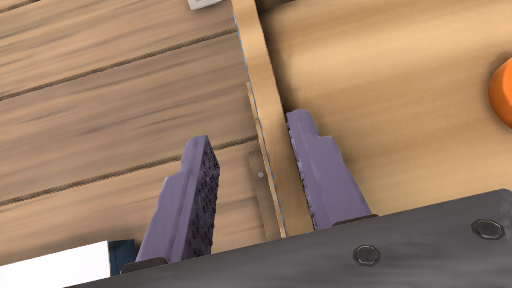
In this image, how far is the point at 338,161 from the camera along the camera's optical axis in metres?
0.104

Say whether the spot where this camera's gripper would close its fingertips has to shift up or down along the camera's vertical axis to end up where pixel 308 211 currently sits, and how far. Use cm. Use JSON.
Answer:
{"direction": "down", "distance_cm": 3.0}

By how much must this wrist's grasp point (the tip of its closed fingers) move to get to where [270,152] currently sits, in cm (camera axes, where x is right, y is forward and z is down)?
(0.9, -0.6, 0.5)

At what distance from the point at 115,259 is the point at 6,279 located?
0.327 ft

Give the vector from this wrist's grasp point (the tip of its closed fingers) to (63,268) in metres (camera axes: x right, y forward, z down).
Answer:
(-0.168, 0.131, 0.111)

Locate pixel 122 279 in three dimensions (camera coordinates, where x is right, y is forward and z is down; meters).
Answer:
(-0.028, 0.068, 0.029)

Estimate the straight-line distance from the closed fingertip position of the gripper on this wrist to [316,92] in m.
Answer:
0.044

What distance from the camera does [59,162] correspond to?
36.5 cm

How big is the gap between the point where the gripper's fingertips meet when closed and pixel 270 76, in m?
0.033

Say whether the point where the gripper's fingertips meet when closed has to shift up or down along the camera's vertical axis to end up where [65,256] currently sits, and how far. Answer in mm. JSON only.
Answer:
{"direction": "down", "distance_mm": 102}

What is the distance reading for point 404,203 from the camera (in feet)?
0.479

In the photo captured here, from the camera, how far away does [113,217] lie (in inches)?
13.35

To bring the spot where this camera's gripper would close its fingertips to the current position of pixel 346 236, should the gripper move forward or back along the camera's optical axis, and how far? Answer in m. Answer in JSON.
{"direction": "back", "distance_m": 0.091}

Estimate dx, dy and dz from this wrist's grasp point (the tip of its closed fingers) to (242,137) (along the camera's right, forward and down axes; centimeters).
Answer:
(-1.2, 18.5, -0.6)

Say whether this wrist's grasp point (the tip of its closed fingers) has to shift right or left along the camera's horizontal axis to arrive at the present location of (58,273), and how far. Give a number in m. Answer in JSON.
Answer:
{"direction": "left", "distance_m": 0.172}

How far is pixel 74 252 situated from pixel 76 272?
17 millimetres

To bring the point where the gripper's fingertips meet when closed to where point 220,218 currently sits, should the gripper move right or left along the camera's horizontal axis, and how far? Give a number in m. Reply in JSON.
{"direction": "left", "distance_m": 0.033}

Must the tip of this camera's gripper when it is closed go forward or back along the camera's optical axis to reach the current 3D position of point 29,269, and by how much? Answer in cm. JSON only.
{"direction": "forward", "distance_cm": 13.6}

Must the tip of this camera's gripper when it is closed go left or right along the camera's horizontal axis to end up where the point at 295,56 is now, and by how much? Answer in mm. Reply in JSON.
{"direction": "right", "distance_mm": 23}
